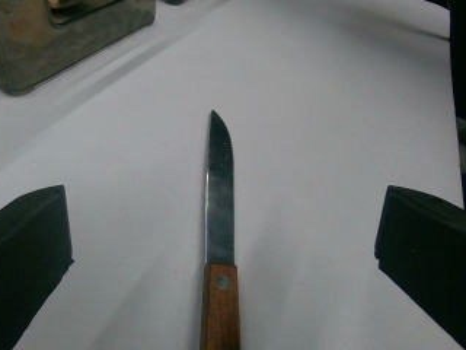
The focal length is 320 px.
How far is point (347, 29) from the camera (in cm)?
33.6
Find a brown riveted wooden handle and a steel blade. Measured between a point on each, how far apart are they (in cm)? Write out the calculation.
Brown riveted wooden handle: pixel (220, 336), depth ≈ 10.9 cm
Steel blade: pixel (220, 164), depth ≈ 17.7 cm
Gap across the image ≈ 6.2 cm
Depth gap = 17.7 - 10.9 = 6.8 cm
Straight-line distance = √(gap across the image² + depth gap²) = √(6.2² + 6.8²) = 9.2 cm
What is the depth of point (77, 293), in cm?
12.3
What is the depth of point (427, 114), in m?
0.25
